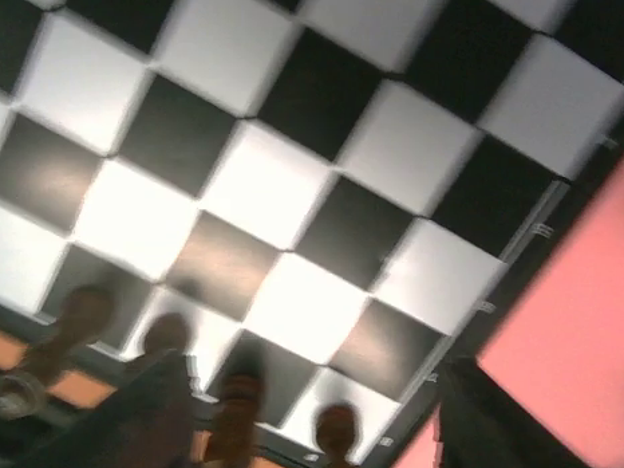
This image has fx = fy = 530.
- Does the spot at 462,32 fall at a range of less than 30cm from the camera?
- Yes.
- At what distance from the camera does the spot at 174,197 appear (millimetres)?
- 166mm.
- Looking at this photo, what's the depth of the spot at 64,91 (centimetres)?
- 15.5cm.
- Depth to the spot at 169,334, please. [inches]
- 7.1in.
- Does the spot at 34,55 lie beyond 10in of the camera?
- No.
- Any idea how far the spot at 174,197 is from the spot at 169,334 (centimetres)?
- 4.8cm.
